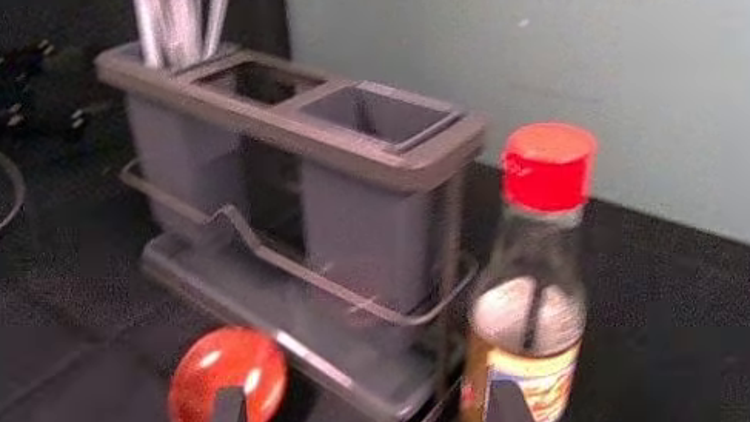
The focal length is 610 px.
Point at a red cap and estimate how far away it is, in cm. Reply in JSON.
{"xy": [547, 159], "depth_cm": 21.5}
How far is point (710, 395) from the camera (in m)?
0.332
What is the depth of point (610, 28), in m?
0.724
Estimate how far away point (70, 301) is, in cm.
41.9
